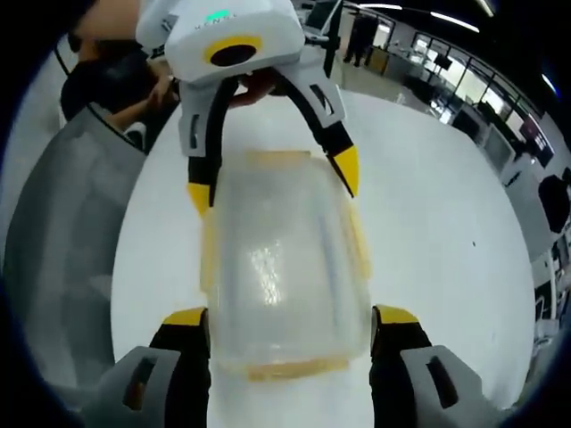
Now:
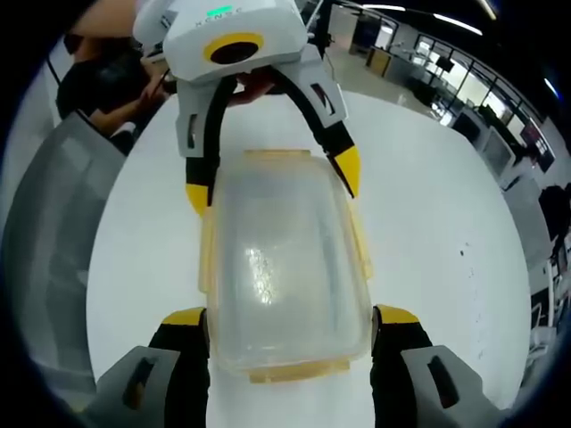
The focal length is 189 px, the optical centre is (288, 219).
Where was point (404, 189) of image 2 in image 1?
[423, 187]
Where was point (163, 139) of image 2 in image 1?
hidden
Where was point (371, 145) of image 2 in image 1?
[391, 147]
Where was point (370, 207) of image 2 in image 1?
[398, 204]
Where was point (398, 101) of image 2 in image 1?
[398, 99]
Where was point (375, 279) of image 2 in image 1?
[409, 267]
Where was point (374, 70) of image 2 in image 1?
[373, 69]
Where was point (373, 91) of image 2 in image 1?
[373, 90]
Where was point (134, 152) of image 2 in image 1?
[156, 151]
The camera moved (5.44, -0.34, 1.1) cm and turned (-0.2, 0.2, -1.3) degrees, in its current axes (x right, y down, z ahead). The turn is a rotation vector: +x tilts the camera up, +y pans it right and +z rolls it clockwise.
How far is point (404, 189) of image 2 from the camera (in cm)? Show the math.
Same point in image 1: (423, 187)
Lens distortion: too large to triangulate
Depth by eye ≈ 26.9 cm
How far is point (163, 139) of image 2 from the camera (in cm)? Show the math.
Same point in image 1: hidden, so can't triangulate
Depth by eye ≈ 27.1 cm
